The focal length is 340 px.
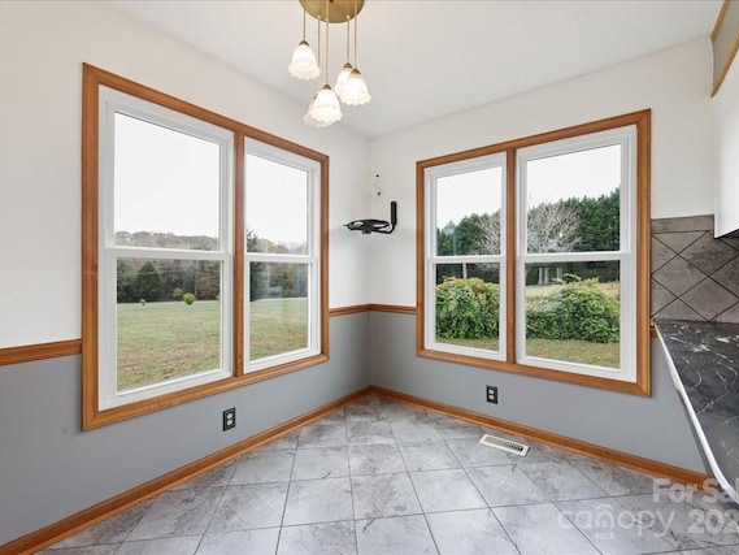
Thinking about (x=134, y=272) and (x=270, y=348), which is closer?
(x=134, y=272)

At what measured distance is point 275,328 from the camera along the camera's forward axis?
106 inches

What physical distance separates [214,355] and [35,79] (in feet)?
5.48

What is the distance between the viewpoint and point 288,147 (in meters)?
2.66

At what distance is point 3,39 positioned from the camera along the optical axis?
145cm

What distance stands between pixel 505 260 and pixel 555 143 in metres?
0.92

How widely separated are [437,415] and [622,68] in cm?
286

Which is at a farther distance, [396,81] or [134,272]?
[396,81]

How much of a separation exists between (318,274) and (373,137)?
5.02ft

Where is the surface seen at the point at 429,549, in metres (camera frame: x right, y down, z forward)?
(0.27, 1.22, 1.52)

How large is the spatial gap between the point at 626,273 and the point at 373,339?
218 centimetres

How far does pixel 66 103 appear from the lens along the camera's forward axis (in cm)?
162

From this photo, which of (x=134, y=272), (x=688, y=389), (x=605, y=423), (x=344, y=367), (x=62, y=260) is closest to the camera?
(x=688, y=389)

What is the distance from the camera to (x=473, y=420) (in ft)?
9.17

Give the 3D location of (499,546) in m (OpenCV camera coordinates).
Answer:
(0.59, 1.22, 1.53)

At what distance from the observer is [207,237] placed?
7.33 feet

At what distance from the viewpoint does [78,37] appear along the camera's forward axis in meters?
1.66

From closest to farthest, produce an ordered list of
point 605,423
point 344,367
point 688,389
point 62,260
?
point 688,389, point 62,260, point 605,423, point 344,367

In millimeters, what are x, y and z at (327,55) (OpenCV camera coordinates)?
(-252, -1346, 2054)

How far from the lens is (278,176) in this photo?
2.70m

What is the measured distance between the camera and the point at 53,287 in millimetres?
1589

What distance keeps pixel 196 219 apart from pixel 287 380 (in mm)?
1358
